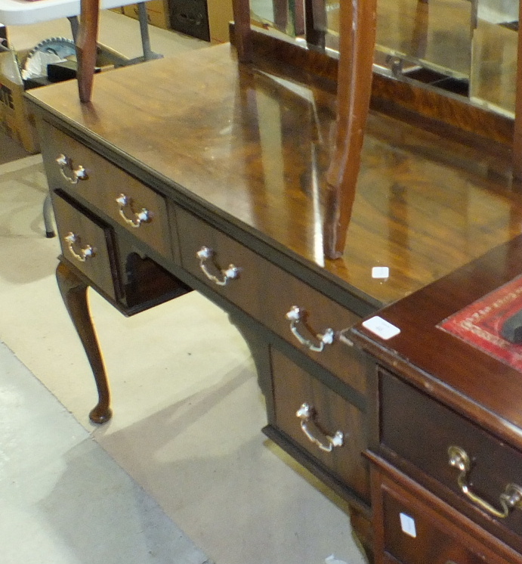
Query: Tell me the distance from the viewpoint to the brass drawer handle at x=304, y=420.
A: 9.0 meters B: 3.2 meters C: 1.9 meters D: 5.3 meters
Result: C: 1.9 meters
Query: Tell me the distance from the viewpoint to point x=476, y=58.
A: 2.0 meters B: 1.2 meters
Result: A: 2.0 meters
Query: Tell me the distance from the viewpoint to the white price tag at x=381, y=327.
A: 0.7 meters B: 1.5 meters C: 1.0 meters
Result: B: 1.5 meters
Query: Tell me the distance from the viewpoint to point x=433, y=370.
A: 2.6 meters B: 1.4 meters
Result: B: 1.4 meters
Query: Tell me the distance from the viewpoint to the drawer front at x=320, y=423.
A: 2.7 meters B: 1.3 meters C: 1.9 meters
Result: C: 1.9 meters
Query: Tell me the distance from the viewpoint to point x=289, y=44.
A: 1.5 meters B: 2.3 meters
Result: B: 2.3 meters
Query: how far away is point x=375, y=388 from the camera in this shot
A: 1.5 meters B: 2.2 meters
Result: A: 1.5 meters
